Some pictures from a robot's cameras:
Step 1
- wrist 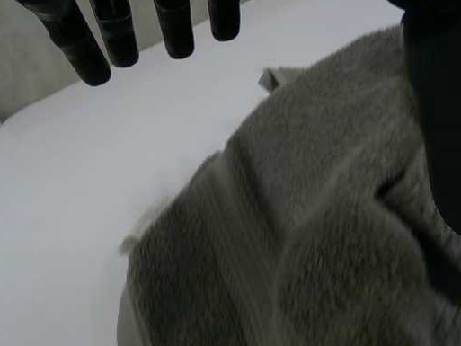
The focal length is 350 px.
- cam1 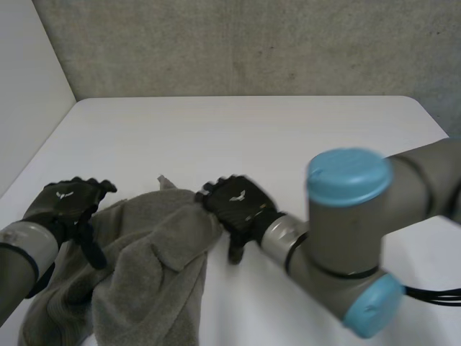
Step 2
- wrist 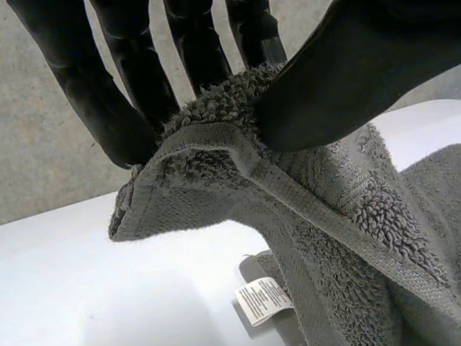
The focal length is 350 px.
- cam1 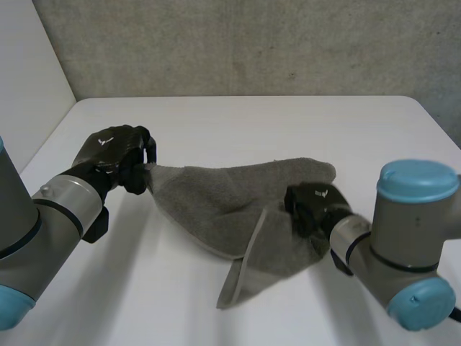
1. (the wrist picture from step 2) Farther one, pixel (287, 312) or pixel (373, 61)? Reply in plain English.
pixel (287, 312)
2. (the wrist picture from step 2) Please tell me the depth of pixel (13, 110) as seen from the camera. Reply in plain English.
It's 23.7 in away.
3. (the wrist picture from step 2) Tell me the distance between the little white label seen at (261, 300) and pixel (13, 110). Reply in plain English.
About 21.4 in apart.
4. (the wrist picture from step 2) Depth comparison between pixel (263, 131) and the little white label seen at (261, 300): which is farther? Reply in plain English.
I think the little white label seen at (261, 300).
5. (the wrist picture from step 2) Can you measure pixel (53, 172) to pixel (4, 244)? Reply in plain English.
Looks like 6.0 in.
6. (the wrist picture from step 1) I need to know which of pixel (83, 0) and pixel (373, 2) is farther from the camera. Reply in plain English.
Pixel (83, 0).
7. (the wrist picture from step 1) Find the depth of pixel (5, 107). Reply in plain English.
The depth is 27.1 in.
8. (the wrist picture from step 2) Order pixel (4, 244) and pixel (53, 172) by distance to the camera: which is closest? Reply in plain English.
pixel (4, 244)
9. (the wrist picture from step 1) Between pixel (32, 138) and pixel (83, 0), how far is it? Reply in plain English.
Somewhere around 11.0 in.
